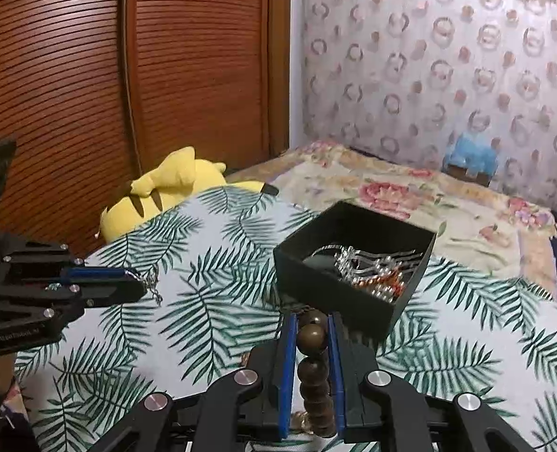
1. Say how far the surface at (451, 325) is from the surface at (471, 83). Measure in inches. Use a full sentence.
The estimated distance from the surface at (471, 83) to the surface at (451, 325) is 76.4 inches.
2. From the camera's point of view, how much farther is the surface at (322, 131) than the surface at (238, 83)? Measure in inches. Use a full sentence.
Taking the surface at (238, 83) as the reference, the surface at (322, 131) is farther away by 43.8 inches.
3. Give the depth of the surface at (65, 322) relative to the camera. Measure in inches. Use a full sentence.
The estimated depth of the surface at (65, 322) from the camera is 5.1 inches.
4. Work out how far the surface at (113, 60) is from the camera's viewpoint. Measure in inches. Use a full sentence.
The estimated depth of the surface at (113, 60) from the camera is 29.7 inches.
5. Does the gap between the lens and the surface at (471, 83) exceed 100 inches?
no
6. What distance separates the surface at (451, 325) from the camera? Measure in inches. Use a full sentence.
The distance from the camera to the surface at (451, 325) is 9.5 inches.
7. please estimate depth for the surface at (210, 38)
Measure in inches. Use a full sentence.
Along the camera's viewing axis, the surface at (210, 38) is 39.0 inches out.
